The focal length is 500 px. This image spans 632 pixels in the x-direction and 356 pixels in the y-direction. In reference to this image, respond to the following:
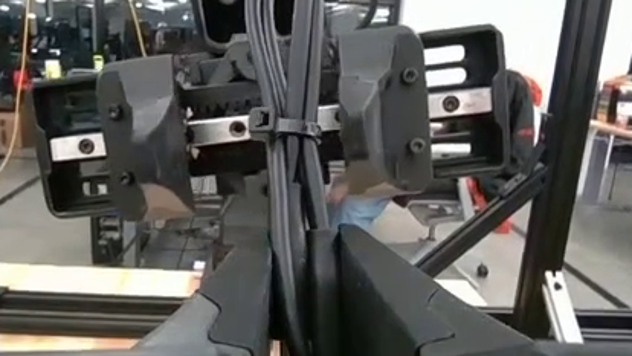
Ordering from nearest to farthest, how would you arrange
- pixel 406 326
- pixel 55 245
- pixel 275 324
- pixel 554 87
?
pixel 406 326
pixel 275 324
pixel 554 87
pixel 55 245

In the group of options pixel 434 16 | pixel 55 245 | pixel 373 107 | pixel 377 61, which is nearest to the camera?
pixel 373 107

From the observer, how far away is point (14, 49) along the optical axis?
12.064 ft

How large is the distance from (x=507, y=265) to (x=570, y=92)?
2.85 m

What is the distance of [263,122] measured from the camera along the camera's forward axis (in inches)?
3.98

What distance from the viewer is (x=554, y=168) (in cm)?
60.6

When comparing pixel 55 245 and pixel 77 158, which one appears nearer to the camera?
pixel 77 158

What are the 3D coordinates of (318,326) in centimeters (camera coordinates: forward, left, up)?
(9.1, 0.0, -2.7)

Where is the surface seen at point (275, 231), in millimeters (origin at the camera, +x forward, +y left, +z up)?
(94, 8, -10)

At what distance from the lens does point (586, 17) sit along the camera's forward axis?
57.1 centimetres

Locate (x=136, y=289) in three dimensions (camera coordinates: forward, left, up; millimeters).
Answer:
(691, 259, -161)

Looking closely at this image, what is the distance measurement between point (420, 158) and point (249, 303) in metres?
0.11

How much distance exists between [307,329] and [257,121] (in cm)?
4.2

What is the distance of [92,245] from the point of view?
251.1 cm

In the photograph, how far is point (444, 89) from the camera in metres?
0.20

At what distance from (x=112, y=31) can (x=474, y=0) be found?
10.227ft

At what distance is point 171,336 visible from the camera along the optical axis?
0.198 ft

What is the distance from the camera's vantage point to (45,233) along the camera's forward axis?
285.1 cm

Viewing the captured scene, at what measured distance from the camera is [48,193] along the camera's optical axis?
18.6 centimetres

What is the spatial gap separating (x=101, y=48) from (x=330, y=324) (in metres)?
4.53

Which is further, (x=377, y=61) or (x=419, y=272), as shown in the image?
(x=377, y=61)

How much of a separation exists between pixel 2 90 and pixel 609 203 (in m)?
5.06
